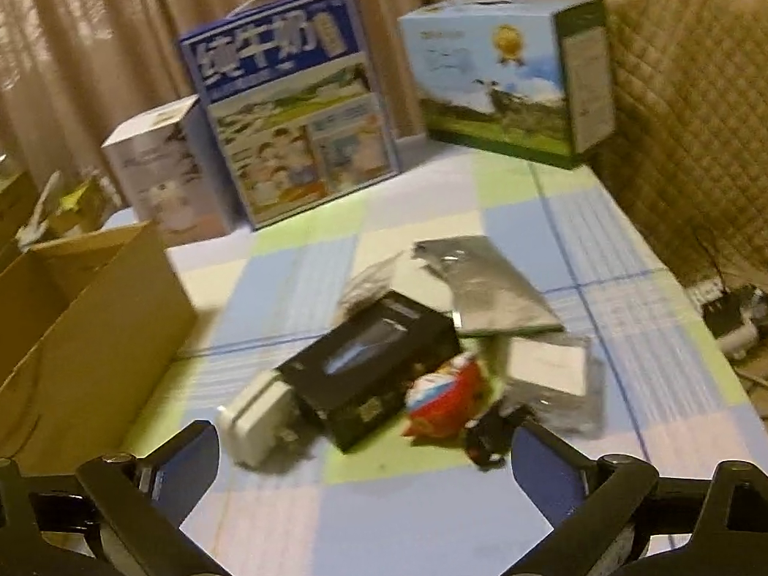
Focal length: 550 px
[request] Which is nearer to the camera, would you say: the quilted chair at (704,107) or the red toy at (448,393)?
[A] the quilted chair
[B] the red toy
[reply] B
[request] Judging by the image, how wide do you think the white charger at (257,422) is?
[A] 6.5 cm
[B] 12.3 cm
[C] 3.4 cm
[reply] A
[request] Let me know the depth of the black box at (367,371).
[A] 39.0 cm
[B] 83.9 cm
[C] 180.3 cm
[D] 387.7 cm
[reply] A
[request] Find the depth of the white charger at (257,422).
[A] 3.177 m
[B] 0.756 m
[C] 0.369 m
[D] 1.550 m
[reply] C
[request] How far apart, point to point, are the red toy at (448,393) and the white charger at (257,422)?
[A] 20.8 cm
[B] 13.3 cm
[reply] B
